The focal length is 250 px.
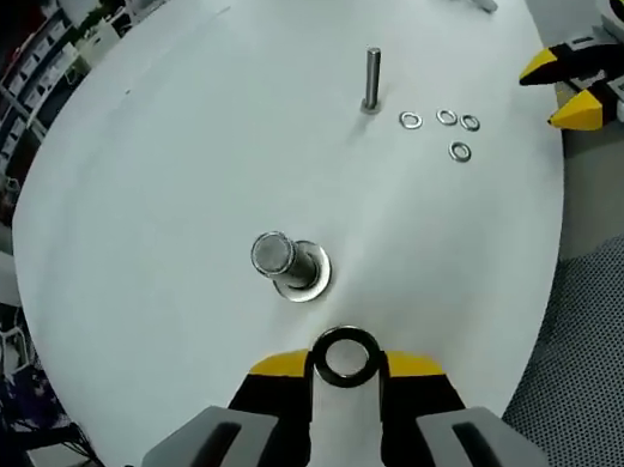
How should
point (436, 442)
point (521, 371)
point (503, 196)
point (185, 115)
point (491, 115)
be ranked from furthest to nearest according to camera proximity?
point (185, 115)
point (491, 115)
point (503, 196)
point (521, 371)
point (436, 442)

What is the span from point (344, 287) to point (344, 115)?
13.9 centimetres

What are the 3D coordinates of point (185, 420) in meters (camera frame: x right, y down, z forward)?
(-0.110, 0.149, 0.145)

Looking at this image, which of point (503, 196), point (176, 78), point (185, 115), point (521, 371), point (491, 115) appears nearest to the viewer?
point (521, 371)

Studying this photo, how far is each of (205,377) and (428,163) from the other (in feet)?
0.76

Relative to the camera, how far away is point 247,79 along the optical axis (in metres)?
0.23

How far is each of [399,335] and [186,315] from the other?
15.3cm

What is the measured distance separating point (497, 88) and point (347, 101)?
0.17 metres

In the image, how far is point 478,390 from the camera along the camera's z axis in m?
0.12

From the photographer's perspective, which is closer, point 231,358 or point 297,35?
point 231,358

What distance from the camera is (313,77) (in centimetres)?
21.6

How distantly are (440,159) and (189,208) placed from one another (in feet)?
0.67

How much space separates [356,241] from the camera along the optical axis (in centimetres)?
16.4

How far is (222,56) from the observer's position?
0.26m

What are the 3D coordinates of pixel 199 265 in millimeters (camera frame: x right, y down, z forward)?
(-86, 23, 178)

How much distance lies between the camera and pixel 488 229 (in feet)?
0.49

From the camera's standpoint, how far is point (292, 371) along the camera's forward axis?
85 millimetres

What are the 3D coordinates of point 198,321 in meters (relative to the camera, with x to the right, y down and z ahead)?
(-0.086, 0.064, 0.166)

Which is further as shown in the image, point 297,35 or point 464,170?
point 297,35

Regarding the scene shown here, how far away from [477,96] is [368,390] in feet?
0.90

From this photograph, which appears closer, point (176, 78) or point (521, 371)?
point (521, 371)

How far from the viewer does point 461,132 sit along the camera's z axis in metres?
0.17

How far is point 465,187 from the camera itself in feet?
0.53
